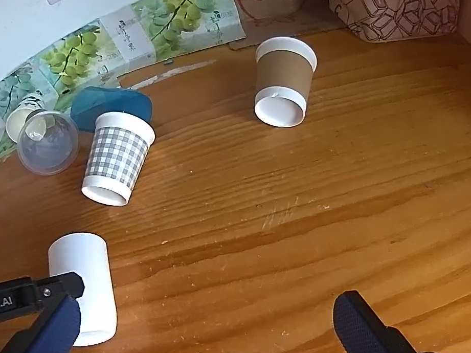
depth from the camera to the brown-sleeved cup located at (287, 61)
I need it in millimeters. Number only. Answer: 295
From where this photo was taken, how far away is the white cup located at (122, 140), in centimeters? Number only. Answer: 31.3
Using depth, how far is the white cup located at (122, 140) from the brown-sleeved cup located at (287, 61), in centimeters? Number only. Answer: 18.9
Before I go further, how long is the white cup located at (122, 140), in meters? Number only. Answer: 0.102
